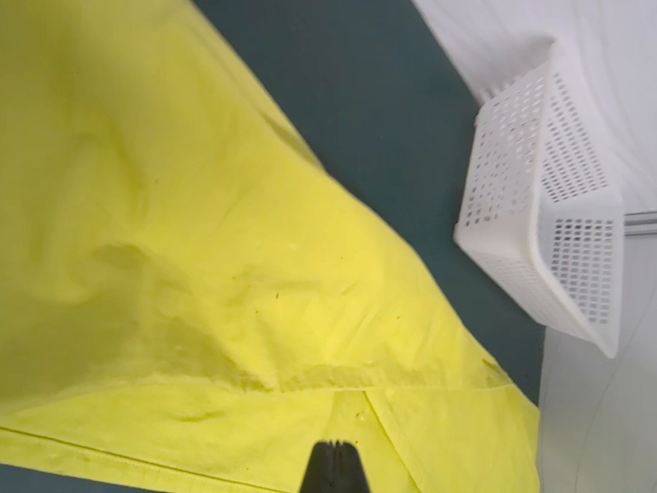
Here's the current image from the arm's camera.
viewer distance to pixel (335, 247) (mm) = 258
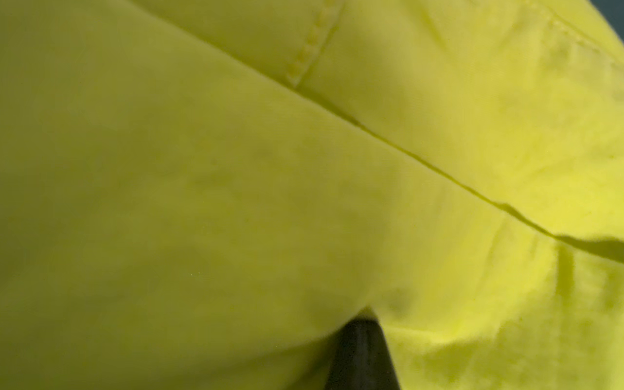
viewer distance to pixel (357, 259) (mm) = 87
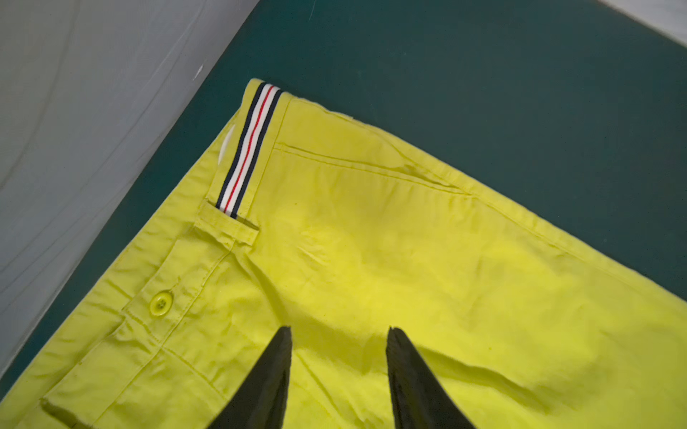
viewer distance to pixel (78, 236) (mm) = 234
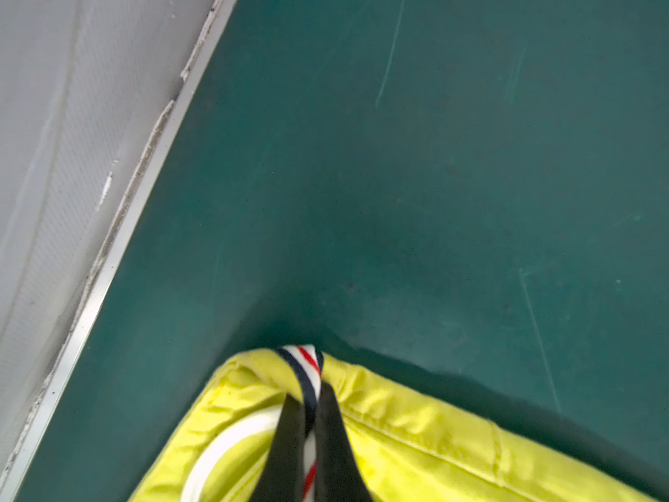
viewer distance to pixel (526, 24) (mm) = 91
